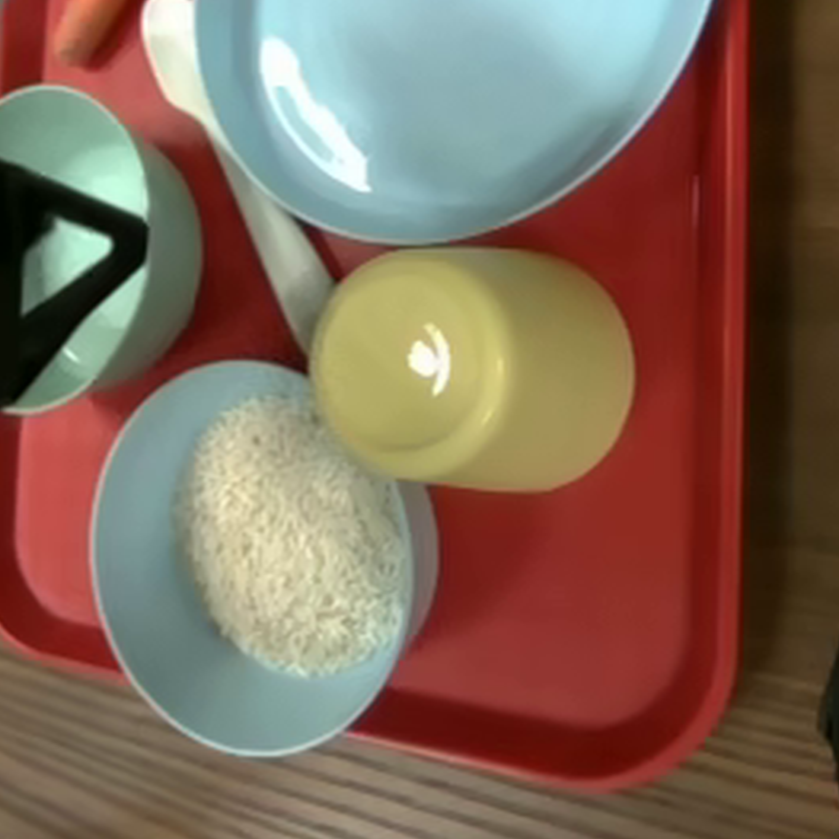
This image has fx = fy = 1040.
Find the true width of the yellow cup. About 5.9 centimeters.
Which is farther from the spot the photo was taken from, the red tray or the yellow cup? The red tray.
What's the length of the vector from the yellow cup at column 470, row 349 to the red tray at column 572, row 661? About 12.5 centimeters.
